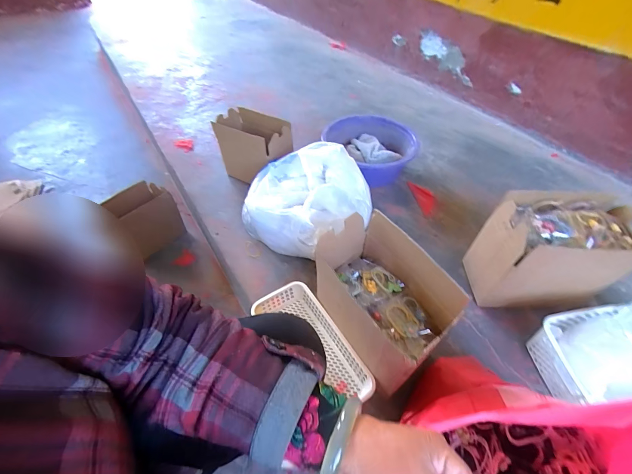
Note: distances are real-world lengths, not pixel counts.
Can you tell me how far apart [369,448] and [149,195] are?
1.021 meters

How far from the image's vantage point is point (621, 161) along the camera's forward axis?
975 millimetres

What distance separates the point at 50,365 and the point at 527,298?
2.506ft

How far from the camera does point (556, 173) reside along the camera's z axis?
985mm

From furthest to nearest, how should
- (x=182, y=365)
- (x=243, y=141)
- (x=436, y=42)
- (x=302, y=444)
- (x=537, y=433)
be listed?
(x=436, y=42) > (x=243, y=141) > (x=537, y=433) > (x=182, y=365) > (x=302, y=444)

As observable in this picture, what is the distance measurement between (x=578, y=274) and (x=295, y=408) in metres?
0.590

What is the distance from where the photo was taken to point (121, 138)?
1461mm

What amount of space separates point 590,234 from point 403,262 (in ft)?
1.119

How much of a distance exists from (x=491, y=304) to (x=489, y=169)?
0.525m

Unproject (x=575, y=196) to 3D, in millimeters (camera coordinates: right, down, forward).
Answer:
(514, -80, 603)

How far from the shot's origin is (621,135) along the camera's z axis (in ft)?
3.115

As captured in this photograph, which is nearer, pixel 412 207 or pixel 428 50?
pixel 412 207

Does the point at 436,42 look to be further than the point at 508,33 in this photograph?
Yes

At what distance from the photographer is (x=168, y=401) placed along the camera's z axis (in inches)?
10.64

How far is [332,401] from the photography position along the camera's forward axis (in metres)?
0.259

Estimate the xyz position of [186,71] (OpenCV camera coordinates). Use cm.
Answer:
(-79.0, -100.6, 185.4)

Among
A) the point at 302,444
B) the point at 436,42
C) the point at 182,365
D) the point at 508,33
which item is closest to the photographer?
the point at 302,444

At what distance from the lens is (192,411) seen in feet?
0.881

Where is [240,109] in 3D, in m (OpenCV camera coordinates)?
(-0.228, -0.383, 0.917)

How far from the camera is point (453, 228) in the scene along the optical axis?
84.0cm

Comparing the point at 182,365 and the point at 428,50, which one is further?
the point at 428,50

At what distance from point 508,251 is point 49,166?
1776 mm

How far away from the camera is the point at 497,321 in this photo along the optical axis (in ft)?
2.159
